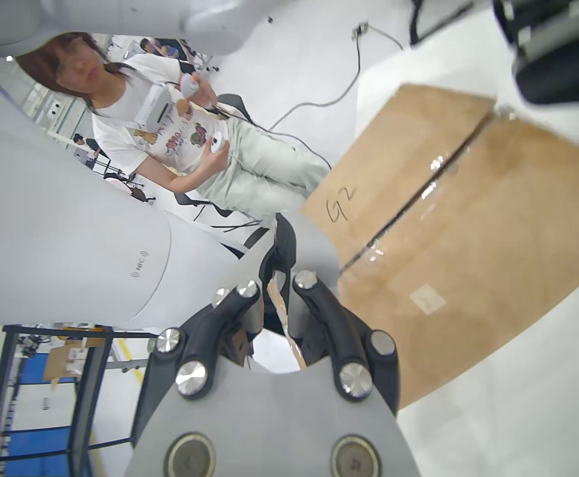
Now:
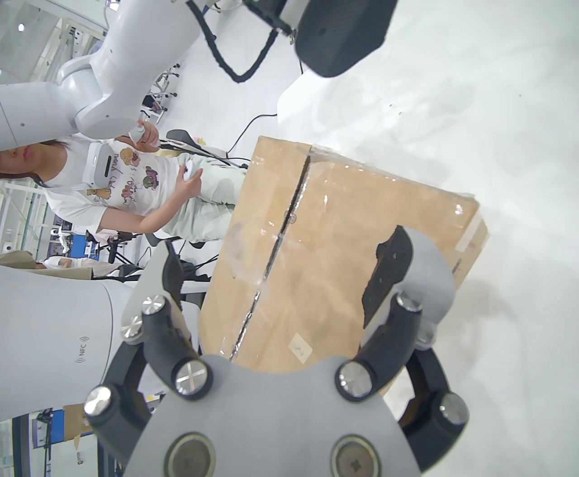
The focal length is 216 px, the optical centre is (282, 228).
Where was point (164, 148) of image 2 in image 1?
[210, 112]
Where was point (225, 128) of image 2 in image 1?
[264, 111]
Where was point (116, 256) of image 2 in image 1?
hidden
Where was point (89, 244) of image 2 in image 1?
hidden
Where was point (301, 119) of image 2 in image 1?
[387, 97]
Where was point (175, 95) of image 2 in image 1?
[217, 69]
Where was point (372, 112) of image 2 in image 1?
hidden
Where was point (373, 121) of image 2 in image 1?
hidden
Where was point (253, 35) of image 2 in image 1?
[311, 26]
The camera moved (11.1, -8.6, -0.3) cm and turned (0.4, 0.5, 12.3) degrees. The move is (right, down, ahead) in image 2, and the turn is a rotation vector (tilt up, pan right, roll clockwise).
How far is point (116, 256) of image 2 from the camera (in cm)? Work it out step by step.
In image 1: hidden, so can't triangulate
Depth by eye ≈ 351.1 cm
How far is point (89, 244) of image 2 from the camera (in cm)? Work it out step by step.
In image 1: hidden, so can't triangulate
Depth by eye ≈ 363.6 cm
